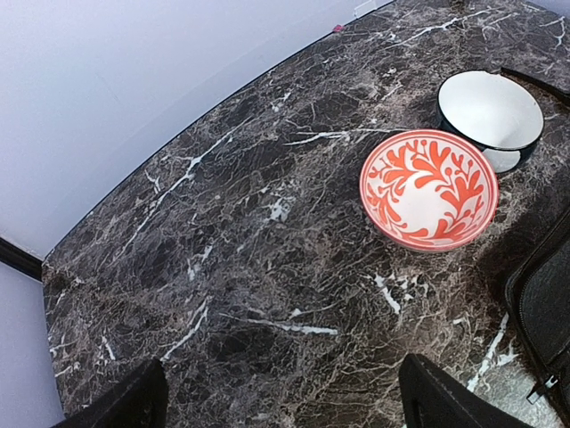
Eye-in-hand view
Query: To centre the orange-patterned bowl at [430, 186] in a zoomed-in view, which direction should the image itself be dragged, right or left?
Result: Left.
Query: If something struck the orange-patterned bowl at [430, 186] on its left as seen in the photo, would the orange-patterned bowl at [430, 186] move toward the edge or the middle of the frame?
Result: The edge.
